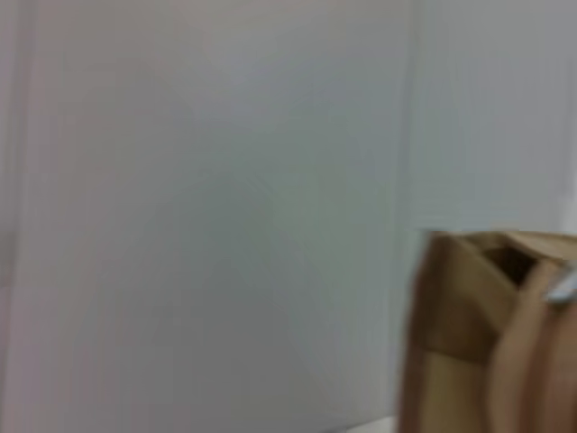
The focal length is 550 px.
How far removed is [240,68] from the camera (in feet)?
1.311

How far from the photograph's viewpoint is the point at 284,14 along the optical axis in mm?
420

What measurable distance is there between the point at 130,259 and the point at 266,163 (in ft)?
0.420

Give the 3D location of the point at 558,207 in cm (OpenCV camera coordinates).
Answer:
(37.3, -1.5, 74.9)

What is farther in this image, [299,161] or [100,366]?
[299,161]

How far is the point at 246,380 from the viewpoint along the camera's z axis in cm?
43.1

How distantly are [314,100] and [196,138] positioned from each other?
0.116 m

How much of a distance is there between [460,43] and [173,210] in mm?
367

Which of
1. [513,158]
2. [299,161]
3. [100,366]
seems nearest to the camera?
[100,366]

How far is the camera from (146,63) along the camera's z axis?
35.4 centimetres

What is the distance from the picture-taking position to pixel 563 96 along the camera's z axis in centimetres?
73.1

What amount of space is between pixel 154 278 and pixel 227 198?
0.258 feet

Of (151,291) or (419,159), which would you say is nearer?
(151,291)

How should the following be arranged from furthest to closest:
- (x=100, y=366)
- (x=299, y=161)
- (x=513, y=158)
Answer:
(x=513, y=158) → (x=299, y=161) → (x=100, y=366)

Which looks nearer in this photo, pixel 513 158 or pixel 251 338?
pixel 251 338

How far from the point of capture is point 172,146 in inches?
14.62

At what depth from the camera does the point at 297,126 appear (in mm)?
440

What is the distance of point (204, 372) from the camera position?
406 mm

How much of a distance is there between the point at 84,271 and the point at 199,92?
0.142 meters

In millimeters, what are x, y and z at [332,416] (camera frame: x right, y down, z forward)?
(45, 178, 498)

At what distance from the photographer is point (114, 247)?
0.352 meters

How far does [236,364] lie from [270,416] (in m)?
0.061

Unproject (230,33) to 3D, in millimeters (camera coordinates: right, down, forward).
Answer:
(-37, -131, 392)
